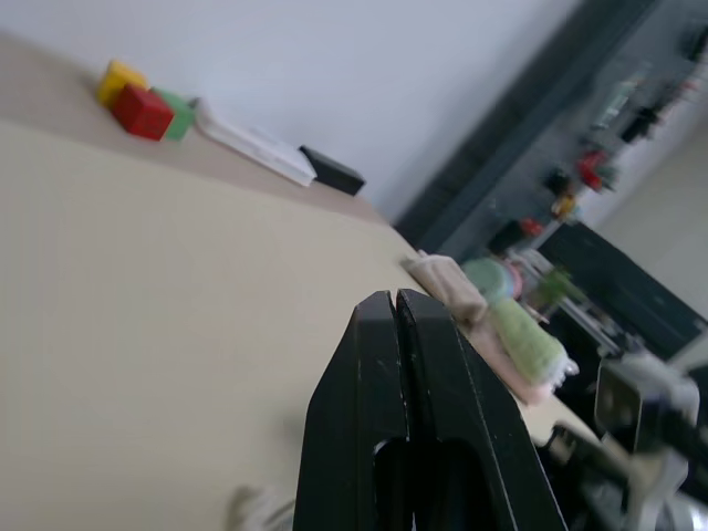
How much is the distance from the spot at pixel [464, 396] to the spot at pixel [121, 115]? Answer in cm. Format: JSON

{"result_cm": 49.6}

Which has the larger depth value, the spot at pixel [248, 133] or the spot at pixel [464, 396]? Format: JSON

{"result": "spot at pixel [248, 133]"}

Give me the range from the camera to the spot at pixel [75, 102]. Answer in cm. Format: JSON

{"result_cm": 42.6}

